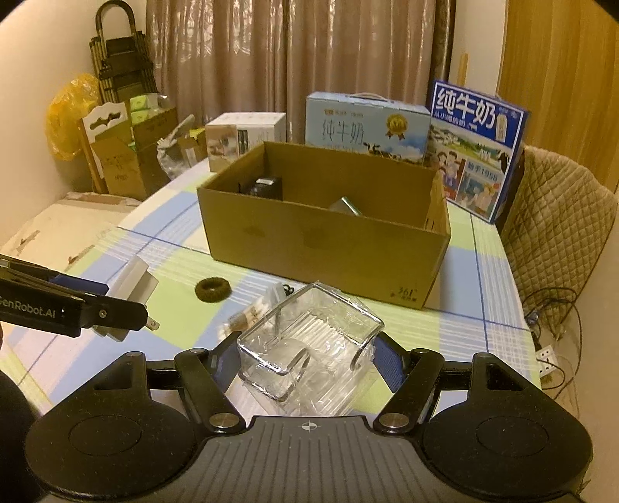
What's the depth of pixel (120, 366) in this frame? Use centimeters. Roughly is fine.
around 7 cm

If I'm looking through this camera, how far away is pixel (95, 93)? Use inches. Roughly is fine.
around 42 in

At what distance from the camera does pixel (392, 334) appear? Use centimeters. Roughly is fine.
around 36 cm

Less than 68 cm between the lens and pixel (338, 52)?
no

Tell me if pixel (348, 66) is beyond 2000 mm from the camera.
no

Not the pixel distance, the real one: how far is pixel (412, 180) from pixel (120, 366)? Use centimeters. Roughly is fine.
around 51 cm

